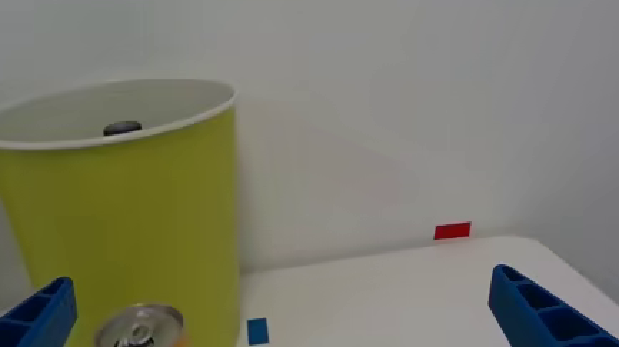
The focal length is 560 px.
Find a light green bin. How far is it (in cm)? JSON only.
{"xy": [113, 237], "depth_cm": 38.6}
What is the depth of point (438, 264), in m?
0.604
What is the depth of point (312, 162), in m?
0.594
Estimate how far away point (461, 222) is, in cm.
65.1
